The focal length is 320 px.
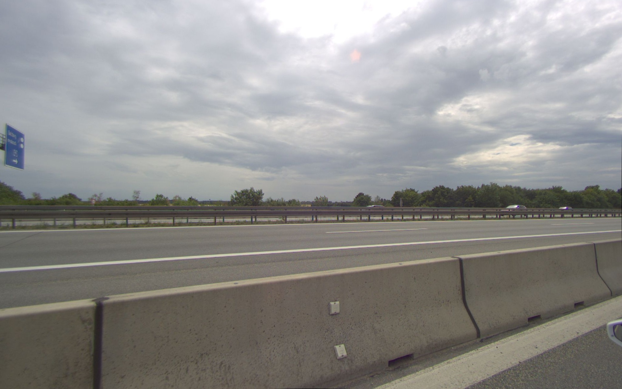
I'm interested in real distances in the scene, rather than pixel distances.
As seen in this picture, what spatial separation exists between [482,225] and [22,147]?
160 feet

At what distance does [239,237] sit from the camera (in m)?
10.8

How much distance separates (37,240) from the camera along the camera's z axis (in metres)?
9.45

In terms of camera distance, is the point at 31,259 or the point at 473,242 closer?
the point at 31,259

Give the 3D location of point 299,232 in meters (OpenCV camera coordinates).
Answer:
(-0.56, 1.34, 12.62)

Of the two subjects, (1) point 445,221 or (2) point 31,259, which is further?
(1) point 445,221

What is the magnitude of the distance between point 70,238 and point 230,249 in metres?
5.60

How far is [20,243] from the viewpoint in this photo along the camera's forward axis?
8.90m

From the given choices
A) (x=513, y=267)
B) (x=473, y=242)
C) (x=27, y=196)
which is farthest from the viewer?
(x=27, y=196)

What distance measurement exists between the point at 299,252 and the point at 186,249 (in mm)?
2926

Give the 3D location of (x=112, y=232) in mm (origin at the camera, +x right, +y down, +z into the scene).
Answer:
(-7208, 1228, 11437)

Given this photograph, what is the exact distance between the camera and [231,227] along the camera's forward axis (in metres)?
14.1

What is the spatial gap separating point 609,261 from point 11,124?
4855 centimetres

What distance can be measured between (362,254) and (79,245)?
759 centimetres

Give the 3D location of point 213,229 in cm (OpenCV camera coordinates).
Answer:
(-407, 128, 1291)

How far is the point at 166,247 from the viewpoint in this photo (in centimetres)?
857

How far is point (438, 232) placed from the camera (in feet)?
43.8

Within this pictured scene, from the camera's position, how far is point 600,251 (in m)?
5.60

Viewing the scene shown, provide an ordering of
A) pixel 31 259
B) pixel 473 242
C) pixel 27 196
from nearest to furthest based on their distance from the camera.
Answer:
pixel 31 259, pixel 473 242, pixel 27 196

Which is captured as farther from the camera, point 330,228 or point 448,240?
point 330,228

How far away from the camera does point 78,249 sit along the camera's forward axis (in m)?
8.10

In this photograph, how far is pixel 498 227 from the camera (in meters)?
16.4

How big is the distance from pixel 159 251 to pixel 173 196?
148 feet
